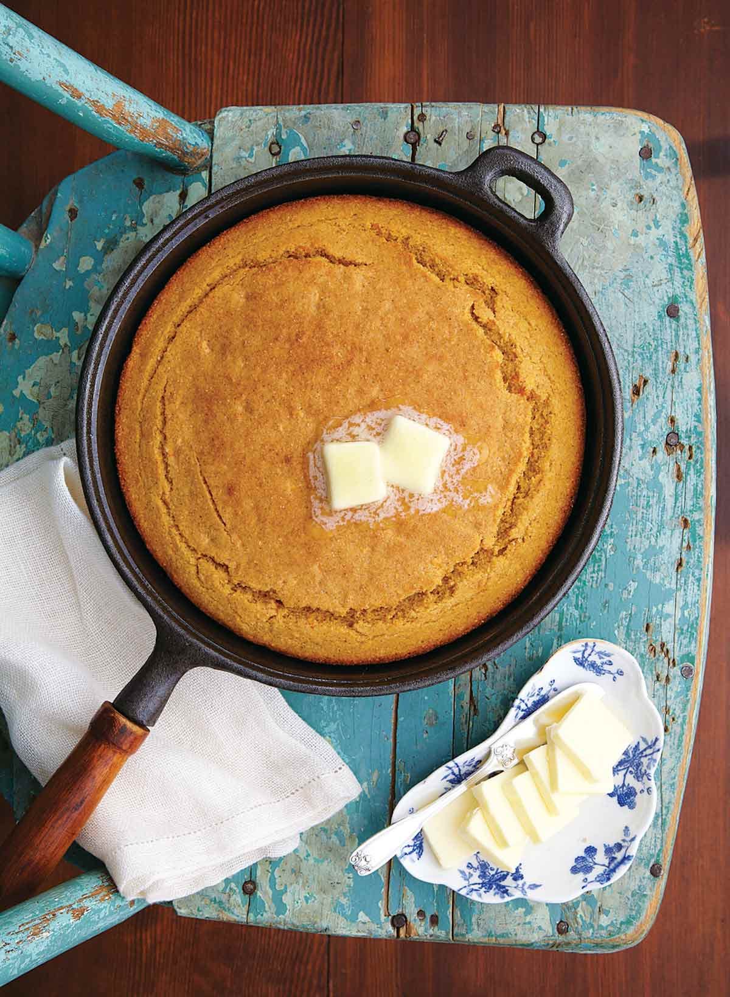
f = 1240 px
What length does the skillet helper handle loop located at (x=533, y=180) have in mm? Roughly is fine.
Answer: Around 54 mm long.
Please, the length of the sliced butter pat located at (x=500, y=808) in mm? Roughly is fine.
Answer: 40 mm or so.
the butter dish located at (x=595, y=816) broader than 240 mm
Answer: No
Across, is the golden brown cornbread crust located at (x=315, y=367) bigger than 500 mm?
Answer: No
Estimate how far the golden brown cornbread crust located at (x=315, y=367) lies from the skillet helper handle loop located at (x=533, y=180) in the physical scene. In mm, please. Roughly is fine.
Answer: It comes to 138 mm.
